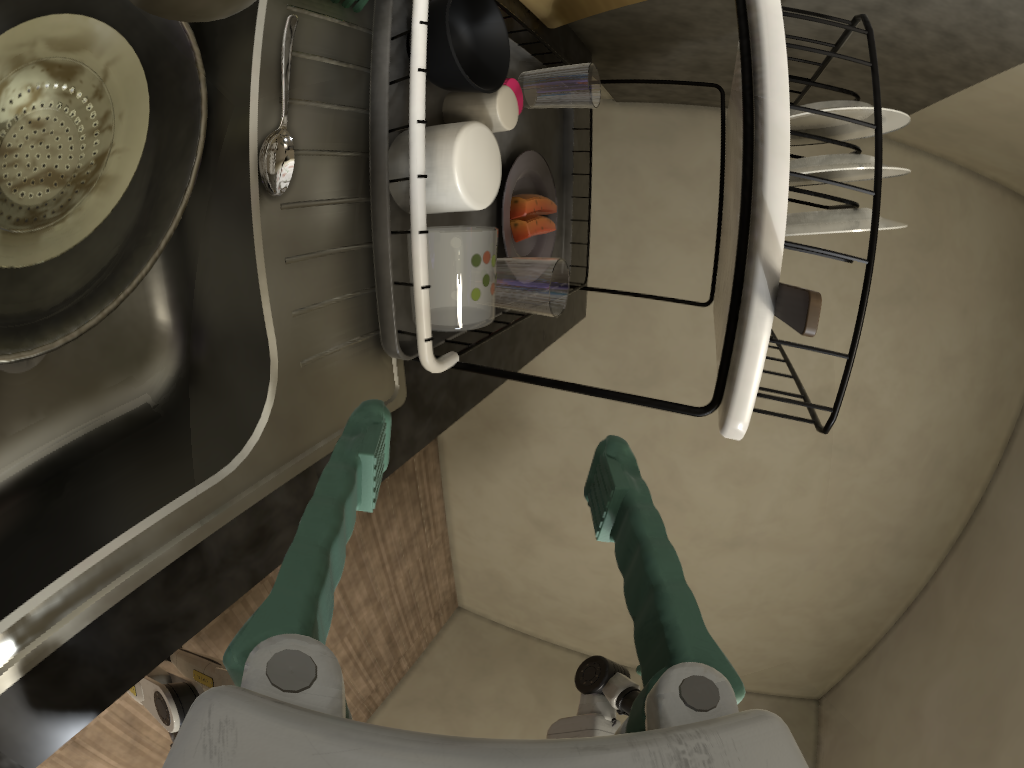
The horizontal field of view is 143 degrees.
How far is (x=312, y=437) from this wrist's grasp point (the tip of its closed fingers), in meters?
0.19

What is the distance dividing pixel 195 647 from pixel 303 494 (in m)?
1.23

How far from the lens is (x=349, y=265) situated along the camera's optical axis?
0.30 meters

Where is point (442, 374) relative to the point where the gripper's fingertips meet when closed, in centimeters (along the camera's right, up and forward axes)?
(-6.9, 4.1, 28.0)

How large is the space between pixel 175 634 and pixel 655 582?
311 mm

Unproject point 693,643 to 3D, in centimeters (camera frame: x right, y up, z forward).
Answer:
(4.2, -6.0, 7.5)

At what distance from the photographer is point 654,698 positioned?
0.197 ft

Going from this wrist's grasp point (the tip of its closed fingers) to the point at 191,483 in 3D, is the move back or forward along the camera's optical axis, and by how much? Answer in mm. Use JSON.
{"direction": "forward", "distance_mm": 33}

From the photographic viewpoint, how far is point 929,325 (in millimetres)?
852

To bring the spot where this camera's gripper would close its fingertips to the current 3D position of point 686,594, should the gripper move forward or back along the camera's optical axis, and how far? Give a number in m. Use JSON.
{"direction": "back", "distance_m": 0.082}

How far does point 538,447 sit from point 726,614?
1.30 meters

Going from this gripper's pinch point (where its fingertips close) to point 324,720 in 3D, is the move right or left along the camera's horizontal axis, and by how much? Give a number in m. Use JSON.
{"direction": "left", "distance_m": 0.017}

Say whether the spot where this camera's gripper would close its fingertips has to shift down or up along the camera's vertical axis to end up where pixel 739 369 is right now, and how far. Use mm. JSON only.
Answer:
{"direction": "up", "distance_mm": 40}

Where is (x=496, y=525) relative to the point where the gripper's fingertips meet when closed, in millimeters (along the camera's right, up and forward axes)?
(-72, -705, 1874)

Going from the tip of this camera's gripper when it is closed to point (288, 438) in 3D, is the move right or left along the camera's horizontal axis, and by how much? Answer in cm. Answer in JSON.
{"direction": "left", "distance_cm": 15.7}

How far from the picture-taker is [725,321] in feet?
1.18

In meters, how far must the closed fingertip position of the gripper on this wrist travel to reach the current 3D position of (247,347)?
0.21

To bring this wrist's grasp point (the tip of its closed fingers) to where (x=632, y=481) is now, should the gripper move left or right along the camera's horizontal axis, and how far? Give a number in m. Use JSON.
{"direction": "right", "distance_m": 0.054}

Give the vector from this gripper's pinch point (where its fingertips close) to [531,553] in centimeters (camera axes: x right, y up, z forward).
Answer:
(11.1, -85.4, 184.4)

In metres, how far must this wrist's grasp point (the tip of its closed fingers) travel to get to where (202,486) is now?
0.20
